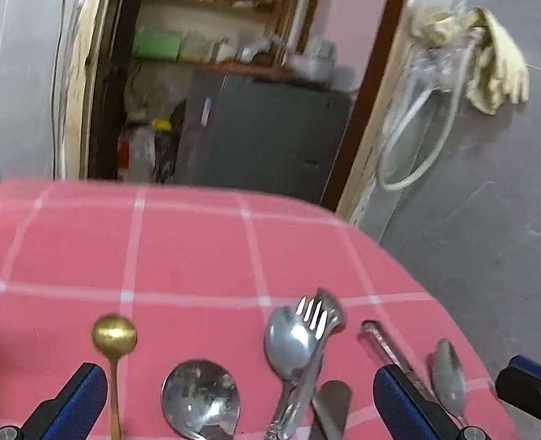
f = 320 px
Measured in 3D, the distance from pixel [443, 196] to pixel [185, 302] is 70.4cm.
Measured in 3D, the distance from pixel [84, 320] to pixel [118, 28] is 137.6cm.
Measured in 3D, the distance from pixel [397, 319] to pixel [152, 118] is 182.8cm.
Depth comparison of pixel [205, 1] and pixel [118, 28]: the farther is pixel [205, 1].
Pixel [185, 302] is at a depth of 21.3cm.
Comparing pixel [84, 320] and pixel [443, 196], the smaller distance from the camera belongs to pixel [84, 320].
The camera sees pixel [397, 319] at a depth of 24.9cm.
